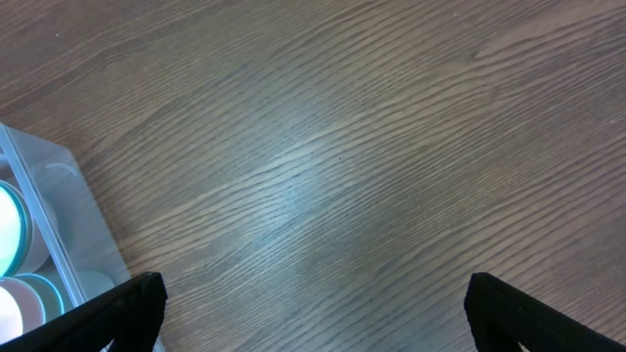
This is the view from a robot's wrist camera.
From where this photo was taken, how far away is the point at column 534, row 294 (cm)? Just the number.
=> 34.0
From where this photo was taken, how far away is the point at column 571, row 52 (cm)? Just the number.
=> 37.3
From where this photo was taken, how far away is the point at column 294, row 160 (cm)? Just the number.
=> 36.7
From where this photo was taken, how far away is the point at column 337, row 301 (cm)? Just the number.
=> 34.6
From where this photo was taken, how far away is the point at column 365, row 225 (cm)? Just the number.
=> 35.6
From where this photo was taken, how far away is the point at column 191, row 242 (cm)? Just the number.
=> 36.0
